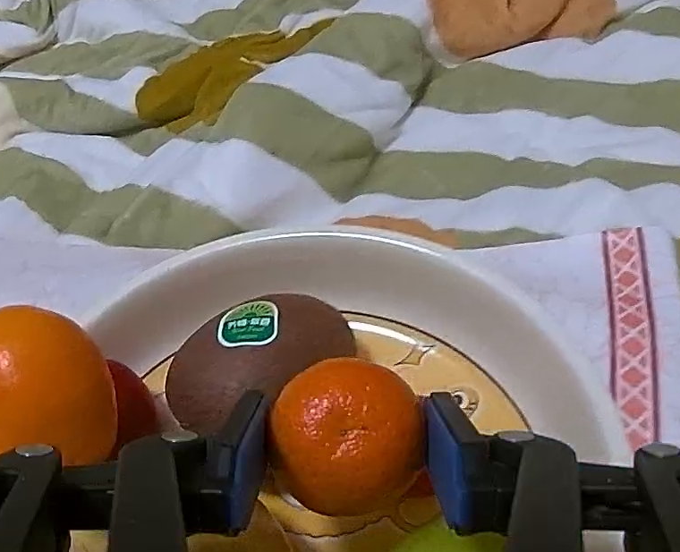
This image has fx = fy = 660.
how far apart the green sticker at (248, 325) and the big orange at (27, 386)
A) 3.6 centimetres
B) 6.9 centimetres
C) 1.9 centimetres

B

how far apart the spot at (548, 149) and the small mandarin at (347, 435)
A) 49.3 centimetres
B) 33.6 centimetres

A

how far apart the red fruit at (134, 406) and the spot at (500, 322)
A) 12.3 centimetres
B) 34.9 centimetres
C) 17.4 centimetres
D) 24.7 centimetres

A

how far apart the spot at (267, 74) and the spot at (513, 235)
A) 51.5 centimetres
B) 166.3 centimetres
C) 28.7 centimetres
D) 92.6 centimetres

C

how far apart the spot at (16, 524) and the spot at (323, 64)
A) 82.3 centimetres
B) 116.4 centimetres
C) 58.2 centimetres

C

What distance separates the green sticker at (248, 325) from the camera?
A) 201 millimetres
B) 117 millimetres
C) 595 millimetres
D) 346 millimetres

A

